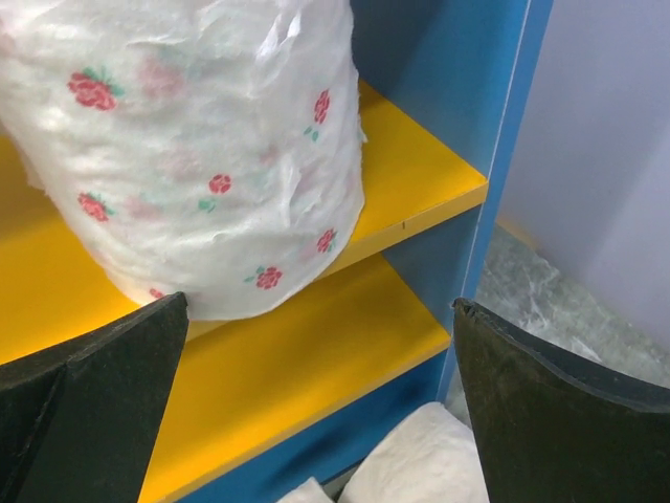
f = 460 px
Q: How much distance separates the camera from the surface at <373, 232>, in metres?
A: Around 0.185 m.
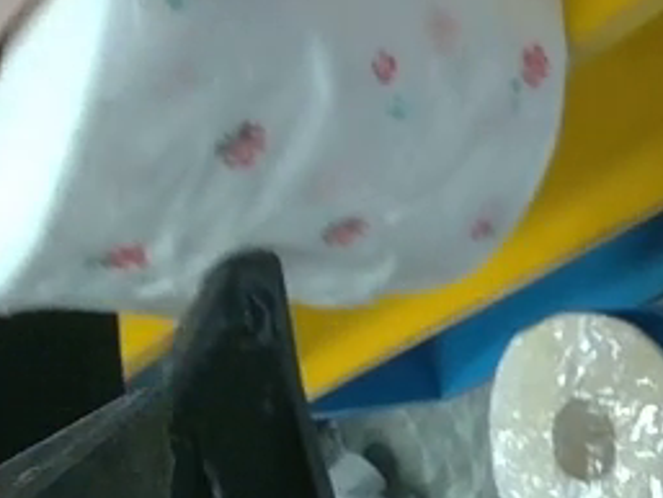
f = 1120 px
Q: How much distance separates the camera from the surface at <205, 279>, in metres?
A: Around 0.226 m.
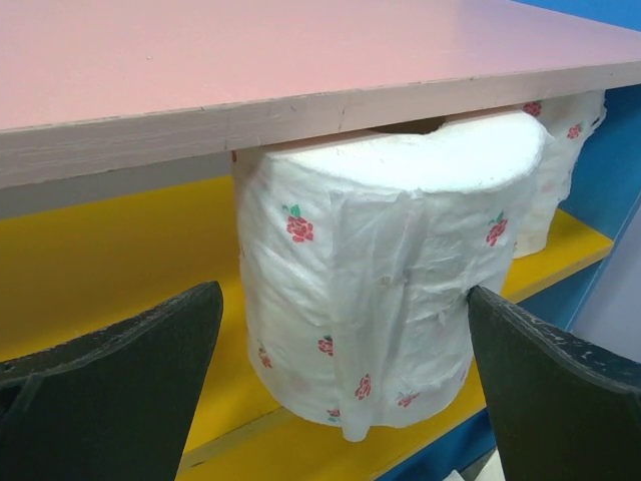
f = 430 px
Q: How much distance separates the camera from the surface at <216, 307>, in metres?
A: Around 0.149 m.
